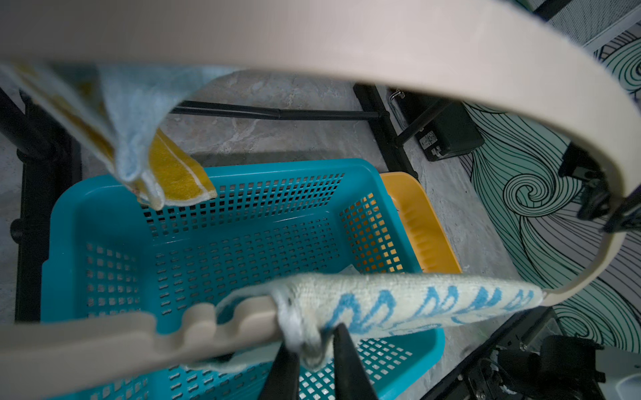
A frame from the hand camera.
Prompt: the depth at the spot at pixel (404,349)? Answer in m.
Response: 0.282

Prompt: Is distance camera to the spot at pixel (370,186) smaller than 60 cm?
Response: yes

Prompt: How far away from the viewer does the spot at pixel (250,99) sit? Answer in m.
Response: 0.422

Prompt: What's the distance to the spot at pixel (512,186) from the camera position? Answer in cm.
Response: 63.3

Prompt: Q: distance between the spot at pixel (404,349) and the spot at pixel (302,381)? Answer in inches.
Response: 5.2

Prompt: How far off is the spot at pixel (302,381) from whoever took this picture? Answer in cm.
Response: 26.2

